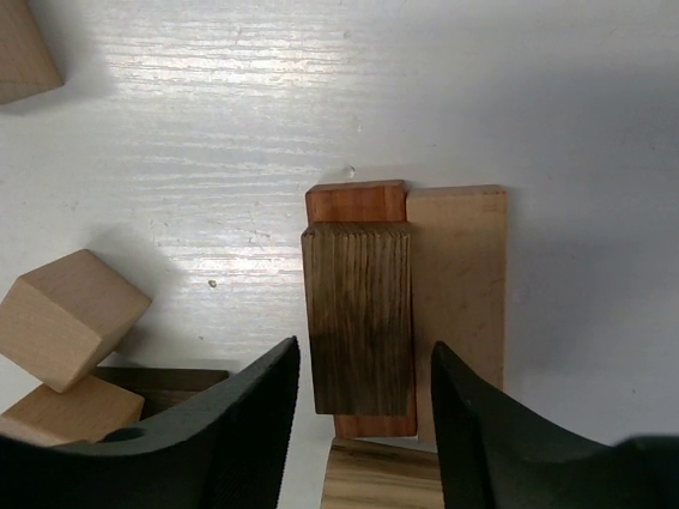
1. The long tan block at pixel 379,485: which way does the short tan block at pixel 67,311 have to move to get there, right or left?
Right.
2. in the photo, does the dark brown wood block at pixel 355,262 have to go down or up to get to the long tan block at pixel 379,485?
Down.
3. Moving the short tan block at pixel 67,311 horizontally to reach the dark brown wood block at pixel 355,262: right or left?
Right.
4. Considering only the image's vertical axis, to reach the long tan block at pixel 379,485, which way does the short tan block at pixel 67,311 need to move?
Down.
